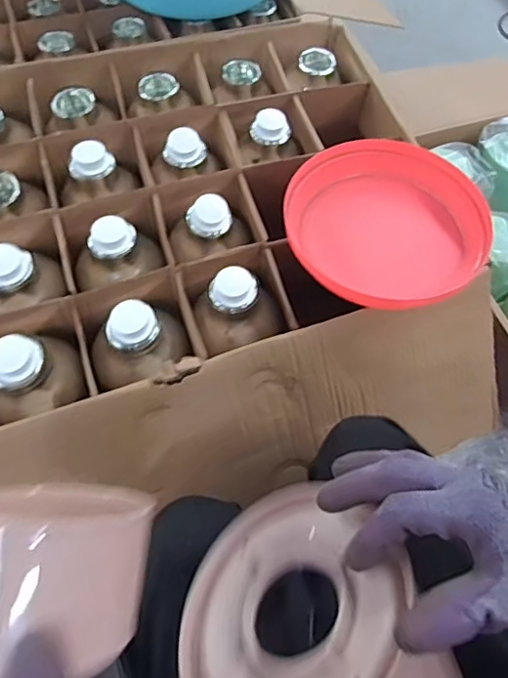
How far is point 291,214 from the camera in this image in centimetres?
63.3

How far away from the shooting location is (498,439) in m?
0.726

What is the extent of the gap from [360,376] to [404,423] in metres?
0.094

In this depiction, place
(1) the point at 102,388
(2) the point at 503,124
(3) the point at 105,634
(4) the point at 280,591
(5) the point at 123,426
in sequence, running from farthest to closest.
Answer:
(2) the point at 503,124
(1) the point at 102,388
(5) the point at 123,426
(4) the point at 280,591
(3) the point at 105,634

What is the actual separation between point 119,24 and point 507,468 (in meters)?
0.849

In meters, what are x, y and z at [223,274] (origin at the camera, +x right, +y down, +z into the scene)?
(-0.032, -0.072, 0.598)

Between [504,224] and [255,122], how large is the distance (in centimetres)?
41.8

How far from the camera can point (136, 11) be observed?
86.2 centimetres

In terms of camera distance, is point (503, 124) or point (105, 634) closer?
point (105, 634)

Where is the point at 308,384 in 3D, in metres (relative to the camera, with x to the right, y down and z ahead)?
(0.059, 0.045, 0.603)

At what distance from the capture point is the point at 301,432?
623mm

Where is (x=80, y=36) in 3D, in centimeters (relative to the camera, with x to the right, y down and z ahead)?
(-26.9, -46.9, 82.2)

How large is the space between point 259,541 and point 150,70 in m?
0.647

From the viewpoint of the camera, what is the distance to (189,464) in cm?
59.6

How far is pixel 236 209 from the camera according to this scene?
69.6 cm

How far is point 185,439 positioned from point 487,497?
0.343 meters

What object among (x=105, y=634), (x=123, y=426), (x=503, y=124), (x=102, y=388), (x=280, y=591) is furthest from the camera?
(x=503, y=124)

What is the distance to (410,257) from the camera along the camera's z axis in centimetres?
62.1

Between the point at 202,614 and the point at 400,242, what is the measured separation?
43.3cm

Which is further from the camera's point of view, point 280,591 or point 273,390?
point 273,390

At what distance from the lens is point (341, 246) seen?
63.0 cm

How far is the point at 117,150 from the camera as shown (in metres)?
0.712

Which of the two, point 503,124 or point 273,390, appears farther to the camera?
point 503,124
